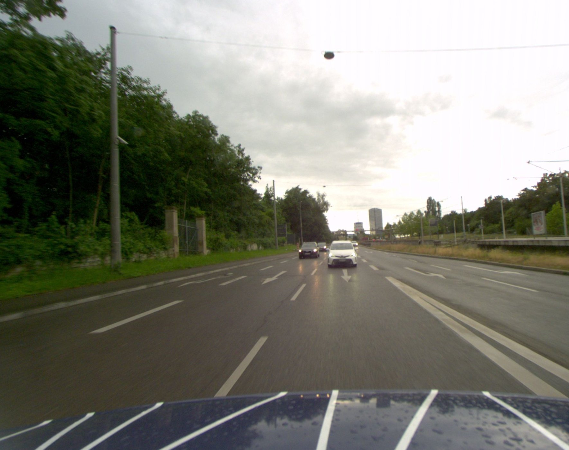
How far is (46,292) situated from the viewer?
11.3 meters

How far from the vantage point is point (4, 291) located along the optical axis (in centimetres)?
1105

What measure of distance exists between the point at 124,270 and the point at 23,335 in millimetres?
9760

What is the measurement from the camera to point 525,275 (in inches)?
405

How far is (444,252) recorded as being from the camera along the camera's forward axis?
2159cm

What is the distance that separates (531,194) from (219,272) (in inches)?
3075

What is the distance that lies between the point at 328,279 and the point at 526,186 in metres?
83.4

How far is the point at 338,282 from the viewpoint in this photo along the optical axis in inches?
445

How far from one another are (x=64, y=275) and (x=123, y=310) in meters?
6.65

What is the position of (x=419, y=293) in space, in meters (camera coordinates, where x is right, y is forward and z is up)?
(4.10, 8.19, -2.07)

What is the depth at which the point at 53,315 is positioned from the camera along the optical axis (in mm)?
8596

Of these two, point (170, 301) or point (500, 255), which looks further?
point (500, 255)

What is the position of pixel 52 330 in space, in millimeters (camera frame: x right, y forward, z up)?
(-4775, 7051, -2261)

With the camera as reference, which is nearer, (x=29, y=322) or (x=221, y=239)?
(x=29, y=322)

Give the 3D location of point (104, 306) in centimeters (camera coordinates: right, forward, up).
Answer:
(-516, 961, -243)

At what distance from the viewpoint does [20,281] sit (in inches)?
500

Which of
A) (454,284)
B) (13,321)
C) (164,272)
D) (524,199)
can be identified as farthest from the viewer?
(524,199)

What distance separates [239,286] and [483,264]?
13244 mm

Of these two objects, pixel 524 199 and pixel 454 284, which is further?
pixel 524 199

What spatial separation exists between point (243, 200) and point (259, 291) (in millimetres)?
39246

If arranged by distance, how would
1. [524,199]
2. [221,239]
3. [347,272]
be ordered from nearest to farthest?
1. [347,272]
2. [221,239]
3. [524,199]

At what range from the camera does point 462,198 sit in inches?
2727

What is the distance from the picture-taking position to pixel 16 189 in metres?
19.6
